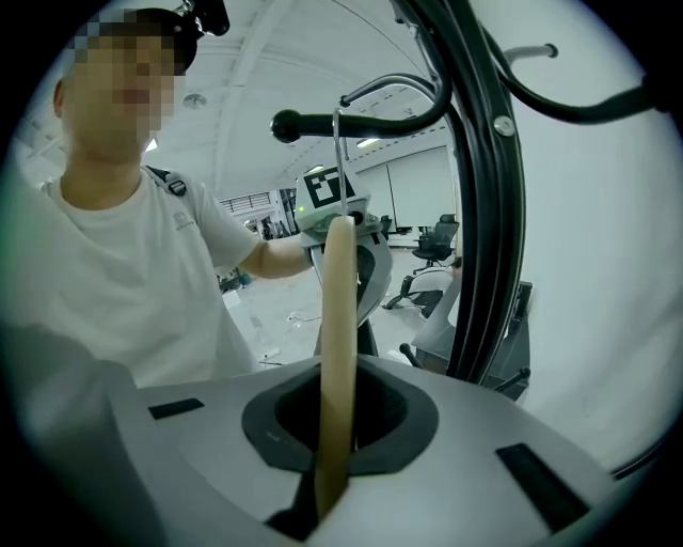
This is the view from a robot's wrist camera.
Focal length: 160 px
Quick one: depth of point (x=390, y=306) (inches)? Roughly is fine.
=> approximately 80 in
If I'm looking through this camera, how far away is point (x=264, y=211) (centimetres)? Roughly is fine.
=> approximately 442 cm
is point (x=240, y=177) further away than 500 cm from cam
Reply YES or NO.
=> NO
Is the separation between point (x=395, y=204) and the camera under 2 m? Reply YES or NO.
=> NO
